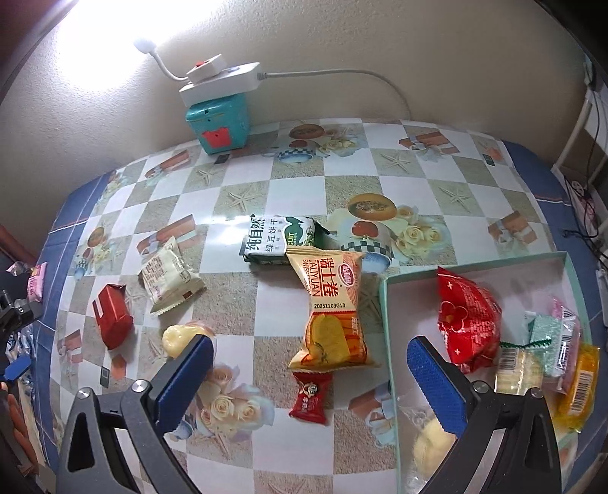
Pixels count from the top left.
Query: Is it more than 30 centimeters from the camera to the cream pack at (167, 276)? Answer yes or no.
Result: No.
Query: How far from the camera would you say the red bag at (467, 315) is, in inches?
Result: 6 inches.
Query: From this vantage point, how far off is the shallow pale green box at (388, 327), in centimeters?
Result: 15 centimeters.
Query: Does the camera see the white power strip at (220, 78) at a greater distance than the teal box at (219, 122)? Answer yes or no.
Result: No.
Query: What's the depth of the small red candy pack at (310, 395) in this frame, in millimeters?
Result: 152 millimeters.
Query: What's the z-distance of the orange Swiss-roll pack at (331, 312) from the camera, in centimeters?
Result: 15 centimeters.
